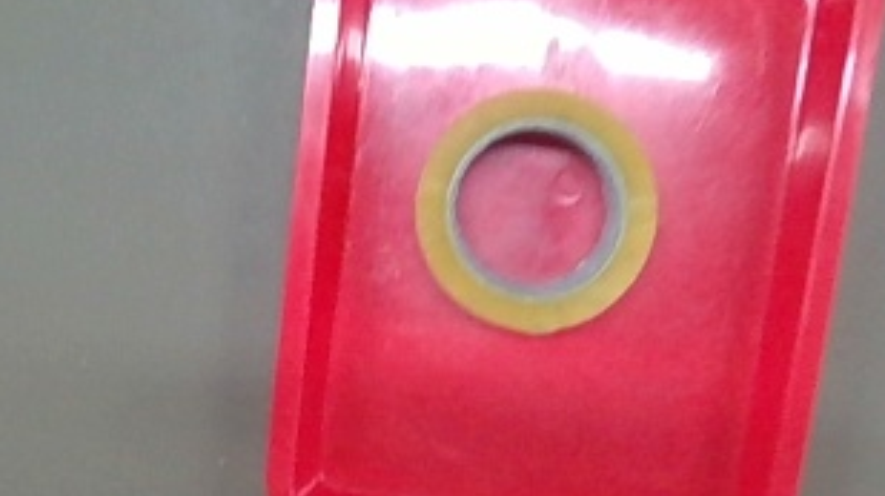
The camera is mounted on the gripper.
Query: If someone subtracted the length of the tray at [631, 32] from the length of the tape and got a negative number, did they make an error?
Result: no
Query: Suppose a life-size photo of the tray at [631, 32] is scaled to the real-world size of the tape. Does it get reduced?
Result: yes
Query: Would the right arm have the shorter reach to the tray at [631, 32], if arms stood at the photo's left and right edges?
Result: yes
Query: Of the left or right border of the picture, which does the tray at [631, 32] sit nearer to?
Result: right
